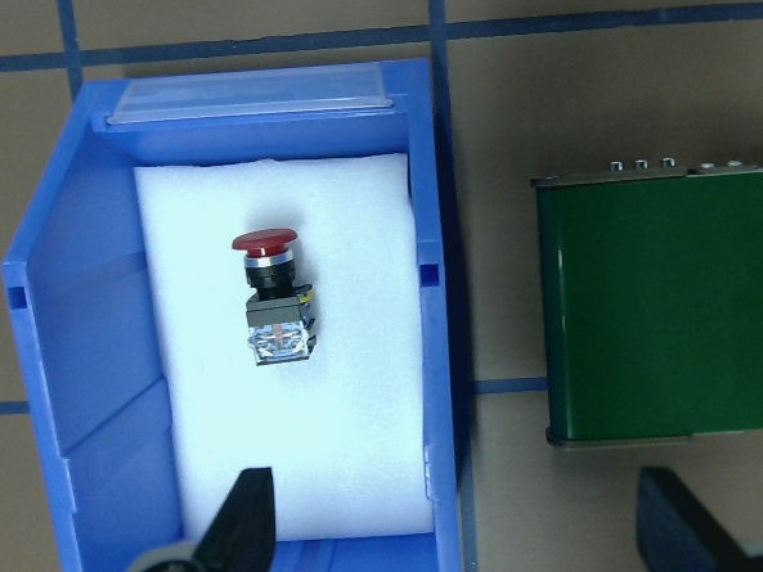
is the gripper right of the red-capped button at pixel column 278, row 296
yes

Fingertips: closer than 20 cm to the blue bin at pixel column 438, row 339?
yes

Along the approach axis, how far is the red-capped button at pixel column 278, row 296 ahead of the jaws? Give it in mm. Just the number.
194

